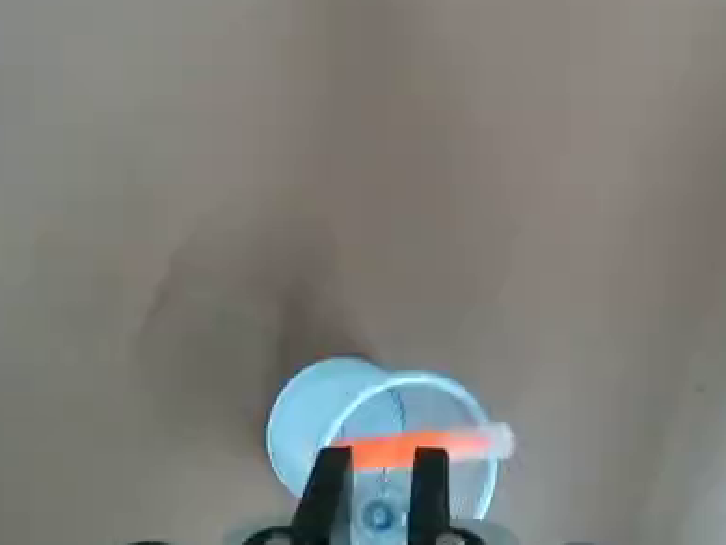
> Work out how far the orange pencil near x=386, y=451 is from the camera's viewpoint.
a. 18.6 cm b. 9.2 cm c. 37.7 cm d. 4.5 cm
a. 18.6 cm
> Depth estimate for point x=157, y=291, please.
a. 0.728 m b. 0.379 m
b. 0.379 m
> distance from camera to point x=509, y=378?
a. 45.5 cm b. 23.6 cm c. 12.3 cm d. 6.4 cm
a. 45.5 cm
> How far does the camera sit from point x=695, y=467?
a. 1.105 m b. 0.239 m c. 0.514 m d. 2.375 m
c. 0.514 m
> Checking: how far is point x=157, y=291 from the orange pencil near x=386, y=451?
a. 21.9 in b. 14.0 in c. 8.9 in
c. 8.9 in
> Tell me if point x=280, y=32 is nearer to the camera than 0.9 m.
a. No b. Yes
b. Yes
